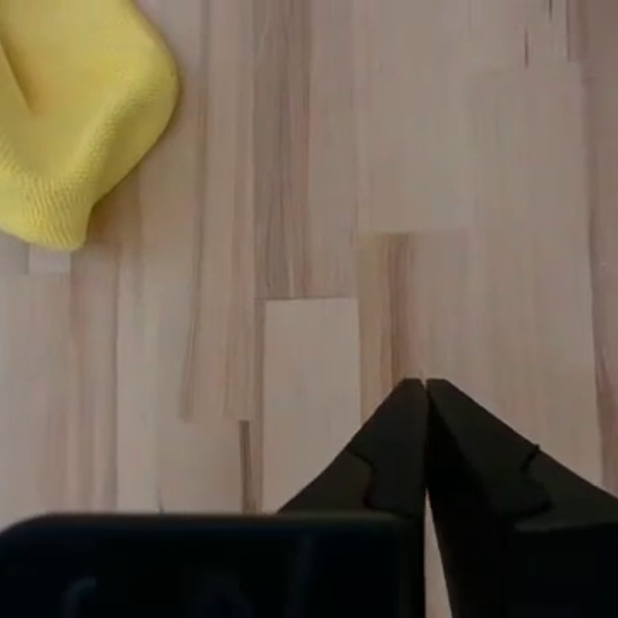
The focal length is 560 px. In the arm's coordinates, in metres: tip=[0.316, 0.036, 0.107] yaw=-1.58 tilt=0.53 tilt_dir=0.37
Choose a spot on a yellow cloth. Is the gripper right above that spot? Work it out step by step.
Yellow cloth: pixel (11, 93)
Where the gripper would land: (468, 402)
Gap right in the picture ~ -0.186 m
Gap up in the picture ~ 0.129 m
Picture right, in the arm's axes = (cos(yaw), sin(yaw)) = (cos(-1.58), sin(-1.58)) = (-0.009, -1.000)
Picture up, in the arm's axes = (-sin(yaw), cos(yaw)) = (1.000, -0.009)
Move = gap right * picture right + gap up * picture up = -0.186 * (-0.009, -1.000) + 0.129 * (1.000, -0.009) = (0.131, 0.185) m
Goal = tip + move = (0.316, 0.036) + (0.131, 0.185) = (0.447, 0.221) m
Length of the move = sqrt(0.131**2 + 0.185**2) = 0.227 m
Lined up (within 0.02 m)? 0.227 >= 0.02, so no
